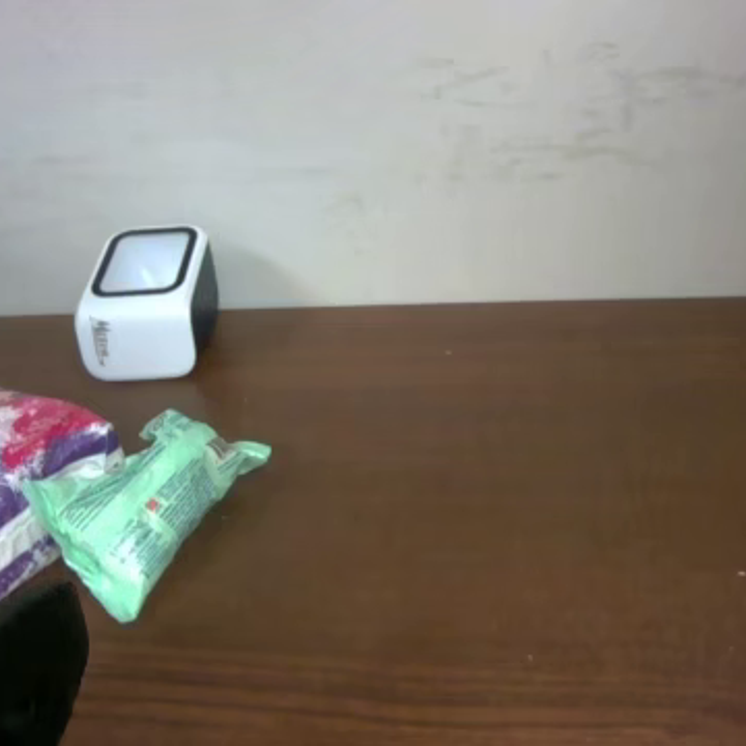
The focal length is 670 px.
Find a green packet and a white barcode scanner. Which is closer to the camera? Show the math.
Green packet: pixel (119, 514), depth ≈ 32.2 cm
White barcode scanner: pixel (146, 313), depth ≈ 50.7 cm
Comparison: 32.2 < 50.7
Closer to the camera: green packet
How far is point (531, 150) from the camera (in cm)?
56.7
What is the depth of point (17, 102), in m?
0.573
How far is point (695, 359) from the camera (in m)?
0.517
